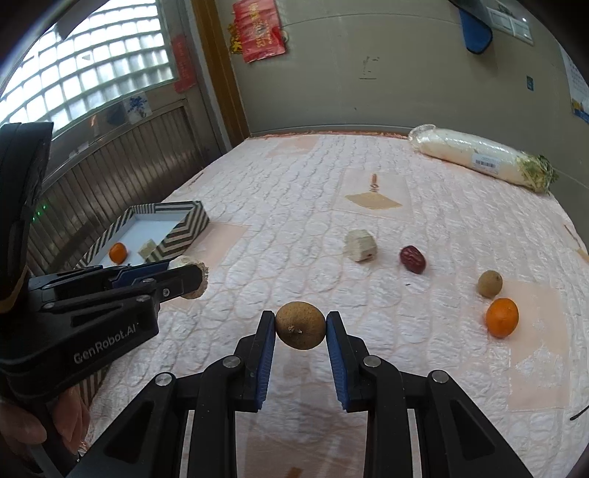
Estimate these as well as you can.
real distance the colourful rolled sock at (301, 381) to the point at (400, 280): Not found.
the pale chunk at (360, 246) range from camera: 0.197 m.
